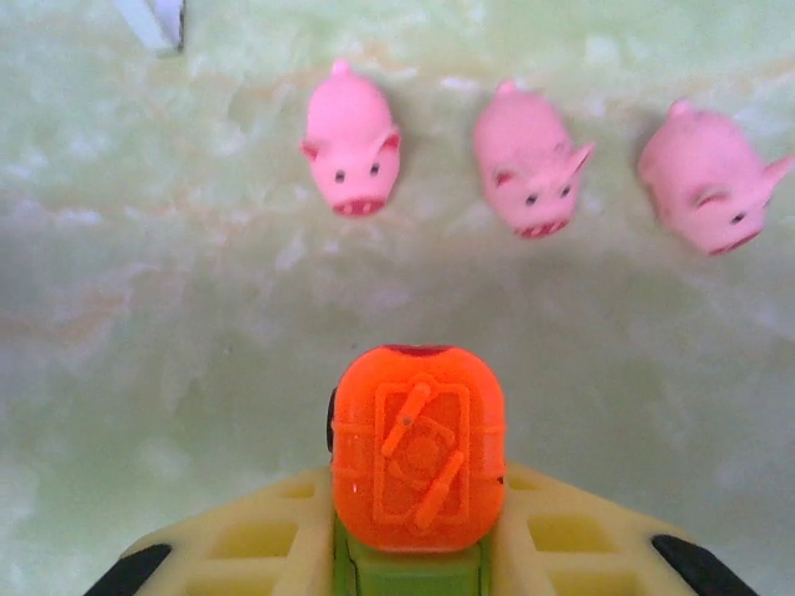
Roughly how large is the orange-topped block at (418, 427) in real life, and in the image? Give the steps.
Actual size ≈ 2.6 cm
Opposite edges: (418, 347), (418, 551)
Apparent size = 551 − 347 = 204 px
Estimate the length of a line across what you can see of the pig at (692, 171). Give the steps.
Actual size ≈ 4.2 cm
Opposite edges: (646, 144), (765, 214)
Apparent size = √((765 − 646)² + (214 − 144)²) = 138 px
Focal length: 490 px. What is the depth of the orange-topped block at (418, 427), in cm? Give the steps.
Distance from the camera = focal length × actual size / apparent size = 490 × 2.6 / 204 = 6.2 cm
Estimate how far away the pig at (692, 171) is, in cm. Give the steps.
Distance from the camera = focal length × actual size / apparent size = 490 × 4.2 / 138 = 14.9 cm
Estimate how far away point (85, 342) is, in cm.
16.7
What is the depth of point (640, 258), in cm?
16.6
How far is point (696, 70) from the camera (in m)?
0.185
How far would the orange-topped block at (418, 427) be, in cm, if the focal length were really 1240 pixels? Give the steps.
Distance from the camera = focal length × actual size / apparent size = 1240 × 2.6 / 204 = 15.8 cm
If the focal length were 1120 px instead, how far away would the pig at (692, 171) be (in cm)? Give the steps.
Distance from the camera = focal length × actual size / apparent size = 1120 × 4.2 / 138 = 34.1 cm
